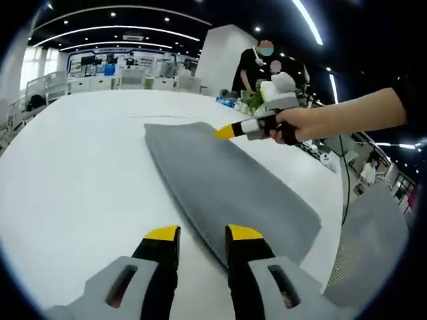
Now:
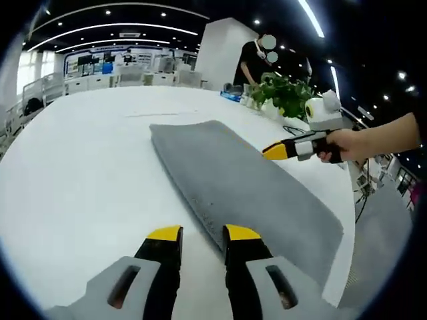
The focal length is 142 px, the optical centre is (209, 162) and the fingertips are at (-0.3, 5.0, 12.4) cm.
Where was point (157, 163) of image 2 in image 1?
[151, 163]
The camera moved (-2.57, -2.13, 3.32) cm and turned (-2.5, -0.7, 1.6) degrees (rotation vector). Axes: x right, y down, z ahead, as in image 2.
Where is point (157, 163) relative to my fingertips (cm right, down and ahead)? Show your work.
Same point in image 1: (151, 163)
Lens distortion: small
With the camera's turn undone = (151, 163) rotated by (2.5, 0.7, -1.6) degrees = (153, 158)
Parallax in y = 158 - 163 = -5 px, too small to triangulate
Estimated depth ≈ 20.2 cm
Right of the camera ≈ -7.8 cm
Down from the camera ≈ 0.2 cm
From the fingertips = (right, down, depth) - fingertips = (-7.8, 0.2, 20.2) - (-0.3, 5.0, 12.4) = (-7.5, -4.8, 7.8) cm
Between the fingers? no
